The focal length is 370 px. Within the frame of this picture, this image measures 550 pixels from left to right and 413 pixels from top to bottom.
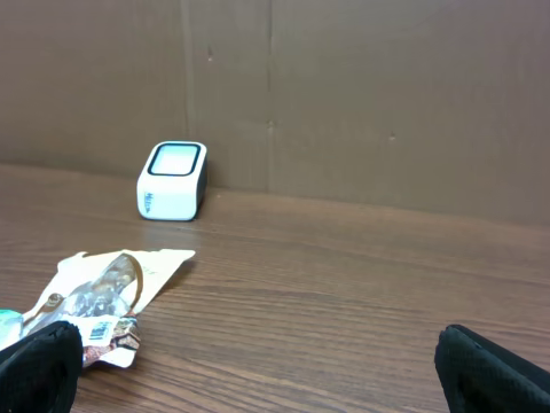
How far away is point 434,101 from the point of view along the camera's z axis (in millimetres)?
544

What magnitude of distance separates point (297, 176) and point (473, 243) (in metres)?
0.28

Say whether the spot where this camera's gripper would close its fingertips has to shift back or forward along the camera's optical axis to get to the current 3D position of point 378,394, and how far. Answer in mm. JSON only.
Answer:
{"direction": "forward", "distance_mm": 205}

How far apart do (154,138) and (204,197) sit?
154 mm

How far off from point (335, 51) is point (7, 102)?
0.65 meters

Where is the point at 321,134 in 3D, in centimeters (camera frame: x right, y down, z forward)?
(7.4, -11.6, 60.2)

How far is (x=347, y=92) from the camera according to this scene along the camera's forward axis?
0.57 m

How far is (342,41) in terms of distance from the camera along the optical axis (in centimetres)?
53.9

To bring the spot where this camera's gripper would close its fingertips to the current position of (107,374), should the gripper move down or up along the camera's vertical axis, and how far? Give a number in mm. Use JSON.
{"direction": "down", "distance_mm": 106}

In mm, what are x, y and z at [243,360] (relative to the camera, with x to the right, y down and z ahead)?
(-28, 135, 325)

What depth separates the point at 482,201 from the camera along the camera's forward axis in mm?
587

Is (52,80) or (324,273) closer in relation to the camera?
(324,273)

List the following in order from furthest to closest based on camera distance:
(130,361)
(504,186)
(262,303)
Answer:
(504,186) → (262,303) → (130,361)

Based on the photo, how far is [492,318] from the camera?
1.267 feet

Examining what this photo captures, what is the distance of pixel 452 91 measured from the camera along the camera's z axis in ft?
1.75

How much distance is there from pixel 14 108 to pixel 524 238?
934mm

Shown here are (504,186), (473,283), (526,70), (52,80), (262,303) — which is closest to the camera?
(262,303)

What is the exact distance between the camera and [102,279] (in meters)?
0.37

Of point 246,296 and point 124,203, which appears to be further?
point 124,203

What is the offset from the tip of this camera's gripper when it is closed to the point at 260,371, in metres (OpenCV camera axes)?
(-0.009, 0.106, 0.221)

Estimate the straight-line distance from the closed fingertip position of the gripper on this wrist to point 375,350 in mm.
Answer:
283

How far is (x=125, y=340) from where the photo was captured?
292 millimetres

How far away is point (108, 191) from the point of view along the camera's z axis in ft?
2.15

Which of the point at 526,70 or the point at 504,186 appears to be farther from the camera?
the point at 504,186

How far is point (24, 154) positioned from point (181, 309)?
0.62 m

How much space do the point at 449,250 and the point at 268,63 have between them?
378mm

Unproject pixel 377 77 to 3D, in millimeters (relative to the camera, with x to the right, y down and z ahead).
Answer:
(150, -189, 548)
